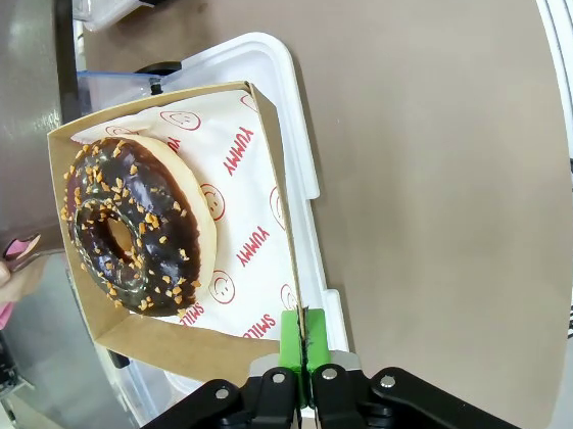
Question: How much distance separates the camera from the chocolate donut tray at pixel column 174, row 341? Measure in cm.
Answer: 19.4 cm

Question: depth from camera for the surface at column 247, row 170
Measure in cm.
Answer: 15.9 cm

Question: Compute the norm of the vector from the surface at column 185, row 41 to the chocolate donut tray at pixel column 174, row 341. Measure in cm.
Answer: 35.9 cm

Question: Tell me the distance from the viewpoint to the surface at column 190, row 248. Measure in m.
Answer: 0.152 m

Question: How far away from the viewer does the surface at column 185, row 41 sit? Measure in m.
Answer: 0.407 m

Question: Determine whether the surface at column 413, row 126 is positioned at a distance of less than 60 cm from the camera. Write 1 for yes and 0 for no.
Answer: 1

